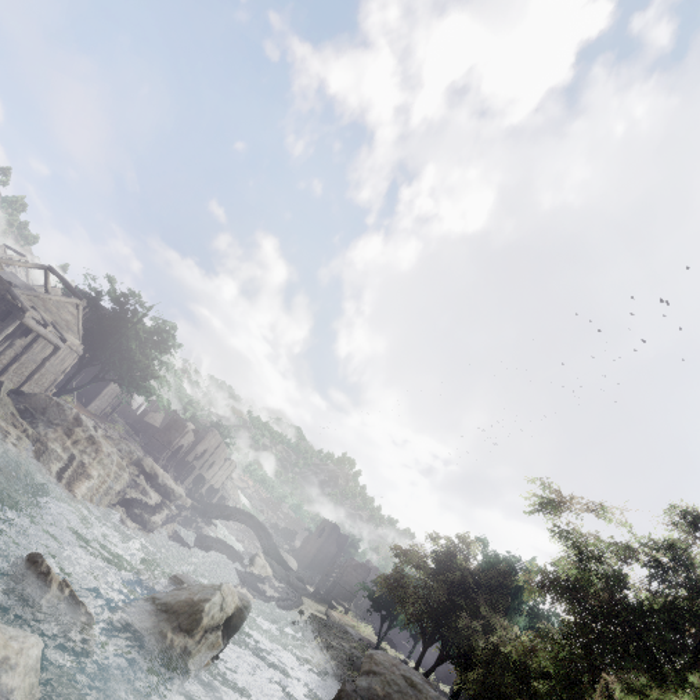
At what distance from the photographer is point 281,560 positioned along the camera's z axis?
182 feet

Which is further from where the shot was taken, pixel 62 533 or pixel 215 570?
pixel 215 570

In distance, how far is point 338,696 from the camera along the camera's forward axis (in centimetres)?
1836

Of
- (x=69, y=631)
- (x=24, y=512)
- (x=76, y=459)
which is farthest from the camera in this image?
(x=76, y=459)

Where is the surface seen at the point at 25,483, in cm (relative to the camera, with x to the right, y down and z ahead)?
(-1730, 719, 2252)

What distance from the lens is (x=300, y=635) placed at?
102ft

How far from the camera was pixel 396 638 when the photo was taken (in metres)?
58.7

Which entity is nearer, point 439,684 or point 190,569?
point 190,569

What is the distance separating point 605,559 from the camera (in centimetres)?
1289

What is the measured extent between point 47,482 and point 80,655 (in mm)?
17013

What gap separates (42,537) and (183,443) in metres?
43.4

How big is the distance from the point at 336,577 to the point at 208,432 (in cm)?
2966

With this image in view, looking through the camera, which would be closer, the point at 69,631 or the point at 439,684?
the point at 69,631

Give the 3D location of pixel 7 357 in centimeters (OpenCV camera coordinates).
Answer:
(-2475, 70, 3121)

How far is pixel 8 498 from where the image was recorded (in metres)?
19.6

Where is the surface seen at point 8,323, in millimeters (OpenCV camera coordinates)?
(-21874, -1584, 27874)

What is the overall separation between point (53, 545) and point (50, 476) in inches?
369

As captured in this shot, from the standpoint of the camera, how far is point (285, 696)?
64.3ft

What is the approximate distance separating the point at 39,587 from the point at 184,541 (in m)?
28.1

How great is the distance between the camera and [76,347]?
36.5 m

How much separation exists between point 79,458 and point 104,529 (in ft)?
19.0

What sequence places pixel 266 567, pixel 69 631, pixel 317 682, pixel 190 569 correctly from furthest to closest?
pixel 266 567, pixel 190 569, pixel 317 682, pixel 69 631

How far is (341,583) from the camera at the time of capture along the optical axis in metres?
54.0
